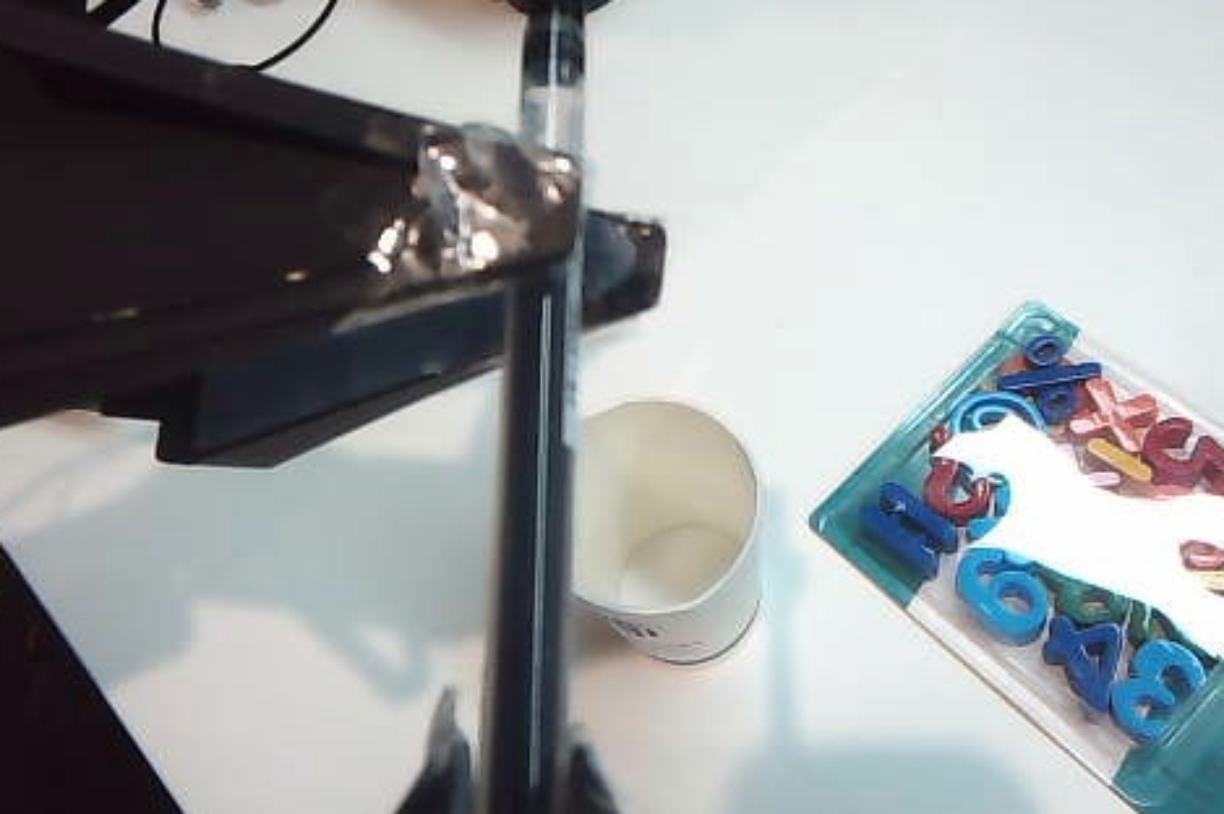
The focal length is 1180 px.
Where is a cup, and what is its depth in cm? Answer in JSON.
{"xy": [664, 478], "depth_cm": 41.6}
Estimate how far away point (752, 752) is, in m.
0.398
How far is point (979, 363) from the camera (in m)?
0.460
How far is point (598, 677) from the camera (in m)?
0.424
